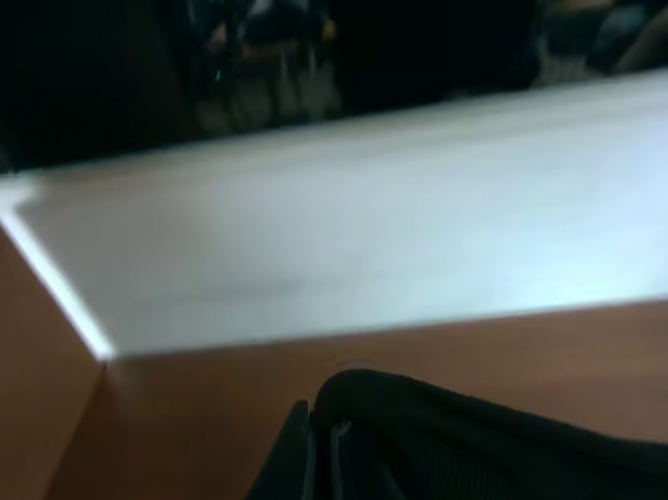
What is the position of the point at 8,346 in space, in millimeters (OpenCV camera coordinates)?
(-490, 146, 712)

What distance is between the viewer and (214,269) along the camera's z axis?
31.61 inches

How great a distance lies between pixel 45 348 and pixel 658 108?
0.984 m

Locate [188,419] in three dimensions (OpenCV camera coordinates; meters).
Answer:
(-0.246, 0.287, 0.807)

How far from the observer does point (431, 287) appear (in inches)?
32.65

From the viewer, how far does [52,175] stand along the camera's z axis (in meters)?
0.702

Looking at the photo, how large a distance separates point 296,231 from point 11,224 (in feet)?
1.463

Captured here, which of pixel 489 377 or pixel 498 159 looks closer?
pixel 498 159

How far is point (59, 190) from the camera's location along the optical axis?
0.704 m

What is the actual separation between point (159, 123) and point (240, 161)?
0.147 meters

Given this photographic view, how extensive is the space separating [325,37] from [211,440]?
62.9 centimetres

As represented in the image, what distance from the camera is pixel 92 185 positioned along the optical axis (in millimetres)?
699

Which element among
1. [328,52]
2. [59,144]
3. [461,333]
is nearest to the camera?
[328,52]

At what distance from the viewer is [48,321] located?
2.627 feet

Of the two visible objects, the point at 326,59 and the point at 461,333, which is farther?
the point at 461,333

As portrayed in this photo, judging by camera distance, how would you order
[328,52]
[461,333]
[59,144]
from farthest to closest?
[461,333]
[59,144]
[328,52]

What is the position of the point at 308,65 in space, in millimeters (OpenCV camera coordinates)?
(-34, -251, 657)

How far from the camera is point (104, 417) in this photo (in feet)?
2.741

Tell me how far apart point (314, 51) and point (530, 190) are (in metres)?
0.367

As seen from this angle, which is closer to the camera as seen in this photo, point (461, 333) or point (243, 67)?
point (243, 67)

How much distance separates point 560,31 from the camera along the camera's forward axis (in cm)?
62.1

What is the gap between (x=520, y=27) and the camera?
24.34 inches

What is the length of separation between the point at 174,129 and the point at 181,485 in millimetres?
535
